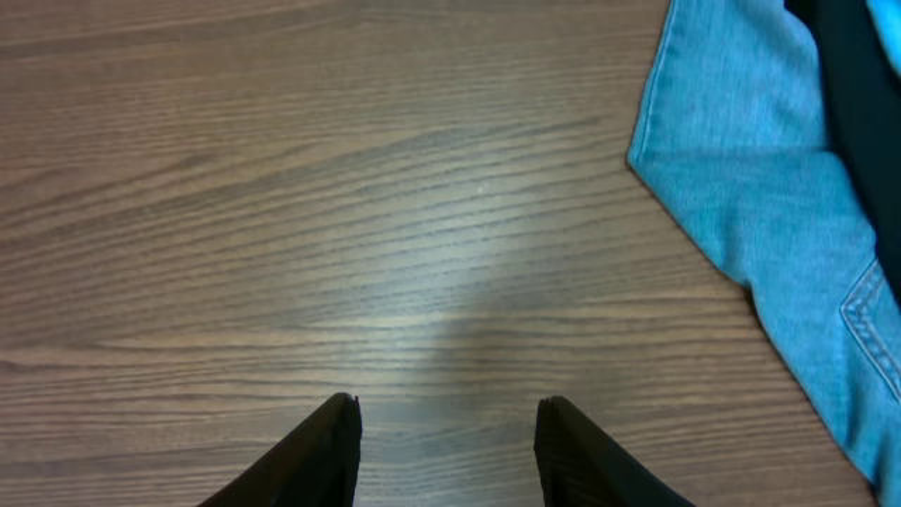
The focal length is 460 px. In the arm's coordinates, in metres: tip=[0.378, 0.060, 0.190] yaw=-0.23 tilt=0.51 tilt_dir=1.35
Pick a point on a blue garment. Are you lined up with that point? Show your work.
Blue garment: pixel (745, 197)
Going straight down, the gripper lands at: (449, 330)
Gap right in the picture: about 0.179 m
Gap up in the picture: about 0.084 m
Picture right, in the arm's axes = (cos(yaw), sin(yaw)) = (cos(-0.23), sin(-0.23)) = (0.974, -0.228)
Picture up, in the arm's axes = (-sin(yaw), cos(yaw)) = (0.228, 0.974)
Move = gap right * picture right + gap up * picture up = 0.179 * (0.974, -0.228) + 0.084 * (0.228, 0.974) = (0.193, 0.041) m
New position = tip + move = (0.378, 0.060) + (0.193, 0.041) = (0.571, 0.101) m
Distance to move = sqrt(0.193^2 + 0.041^2) = 0.197 m
Lined up (within 0.02 m)? 0.197 >= 0.02, so no
